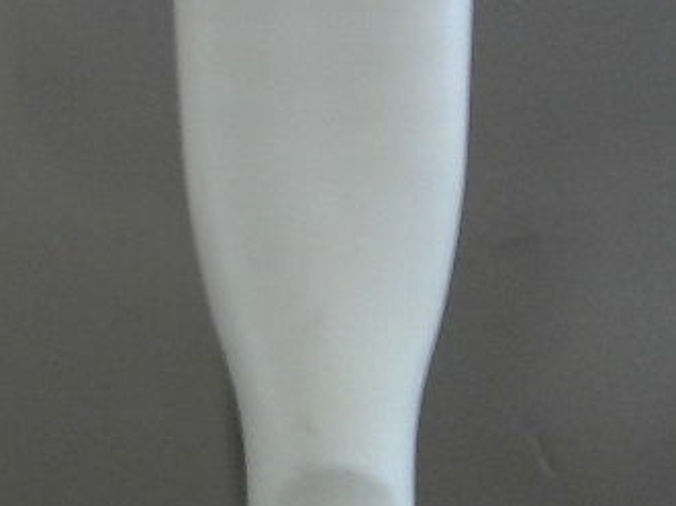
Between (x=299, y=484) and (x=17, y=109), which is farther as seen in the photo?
(x=17, y=109)

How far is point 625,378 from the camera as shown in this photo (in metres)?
0.302

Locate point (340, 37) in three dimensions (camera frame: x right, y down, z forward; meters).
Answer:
(0.000, -0.029, 0.127)

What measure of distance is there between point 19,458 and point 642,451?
203mm

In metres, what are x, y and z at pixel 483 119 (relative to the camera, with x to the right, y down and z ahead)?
(0.044, -0.041, 0.292)

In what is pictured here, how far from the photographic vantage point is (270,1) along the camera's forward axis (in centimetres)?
12.8

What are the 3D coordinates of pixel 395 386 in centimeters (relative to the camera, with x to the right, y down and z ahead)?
(0.8, 1.9, 13.5)

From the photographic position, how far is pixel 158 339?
1.023 feet

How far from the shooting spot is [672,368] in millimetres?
301

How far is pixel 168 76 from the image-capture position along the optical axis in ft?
0.974

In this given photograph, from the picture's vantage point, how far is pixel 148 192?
303 millimetres

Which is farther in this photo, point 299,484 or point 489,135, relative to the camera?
point 489,135

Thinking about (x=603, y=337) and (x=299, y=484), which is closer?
(x=299, y=484)

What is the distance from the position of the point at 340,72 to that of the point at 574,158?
0.586 ft

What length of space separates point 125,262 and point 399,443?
0.191m

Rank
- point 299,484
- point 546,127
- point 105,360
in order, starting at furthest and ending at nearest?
1. point 105,360
2. point 546,127
3. point 299,484

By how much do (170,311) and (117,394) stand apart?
0.114ft

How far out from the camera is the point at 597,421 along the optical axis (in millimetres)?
305

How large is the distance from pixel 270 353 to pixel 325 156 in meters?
0.029

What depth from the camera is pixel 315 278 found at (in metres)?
0.131

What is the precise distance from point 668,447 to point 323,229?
212mm

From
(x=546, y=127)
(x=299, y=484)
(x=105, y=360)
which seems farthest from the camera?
(x=105, y=360)

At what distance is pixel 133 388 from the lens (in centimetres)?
31.5
